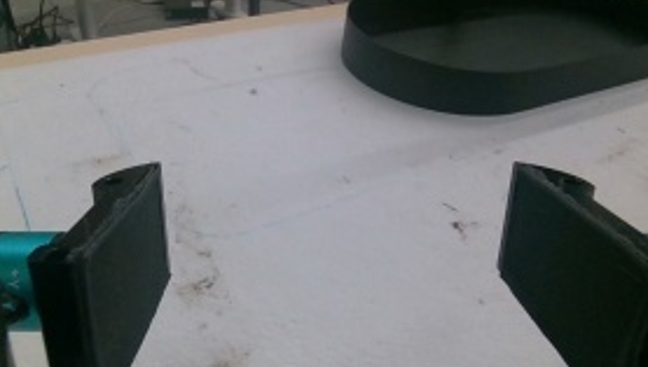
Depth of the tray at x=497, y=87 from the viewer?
Approx. 316 mm
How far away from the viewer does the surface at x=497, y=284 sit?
Approx. 215 mm
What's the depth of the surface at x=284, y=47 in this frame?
Approx. 383 mm
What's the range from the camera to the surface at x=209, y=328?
Approx. 182 mm
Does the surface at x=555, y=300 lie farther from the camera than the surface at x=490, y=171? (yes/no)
No
